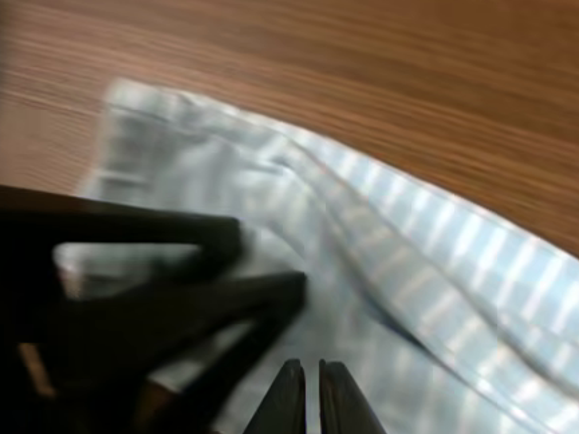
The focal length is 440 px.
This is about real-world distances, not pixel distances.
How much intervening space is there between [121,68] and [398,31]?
0.122 m

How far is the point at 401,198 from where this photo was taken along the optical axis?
15.6cm

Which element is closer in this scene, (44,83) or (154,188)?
(154,188)

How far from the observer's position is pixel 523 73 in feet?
0.512

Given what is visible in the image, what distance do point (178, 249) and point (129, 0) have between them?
127mm

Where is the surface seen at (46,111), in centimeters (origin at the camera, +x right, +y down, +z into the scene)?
(-11.0, -4.8, 20.5)

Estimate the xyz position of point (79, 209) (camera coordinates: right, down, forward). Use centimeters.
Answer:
(-5.6, -0.2, 12.1)

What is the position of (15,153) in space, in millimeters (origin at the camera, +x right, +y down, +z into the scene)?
(-123, -29, 204)

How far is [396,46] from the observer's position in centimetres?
17.0

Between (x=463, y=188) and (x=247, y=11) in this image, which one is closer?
(x=463, y=188)

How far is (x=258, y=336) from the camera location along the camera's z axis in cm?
13.2

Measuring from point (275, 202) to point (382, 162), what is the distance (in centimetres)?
4.3

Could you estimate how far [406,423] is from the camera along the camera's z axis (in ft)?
0.455

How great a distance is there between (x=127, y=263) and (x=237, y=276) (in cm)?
4.2

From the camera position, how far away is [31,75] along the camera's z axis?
0.693ft

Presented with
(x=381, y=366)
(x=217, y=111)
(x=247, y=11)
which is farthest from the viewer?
(x=247, y=11)

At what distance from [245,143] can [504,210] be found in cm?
9.8

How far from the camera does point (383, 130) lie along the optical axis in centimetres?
16.5

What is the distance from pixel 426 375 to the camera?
138 mm

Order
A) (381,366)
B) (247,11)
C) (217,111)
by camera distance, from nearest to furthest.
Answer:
(381,366)
(217,111)
(247,11)

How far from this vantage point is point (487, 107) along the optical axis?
6.18 inches

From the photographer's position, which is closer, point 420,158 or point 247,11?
point 420,158

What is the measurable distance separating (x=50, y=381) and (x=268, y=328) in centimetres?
6.9
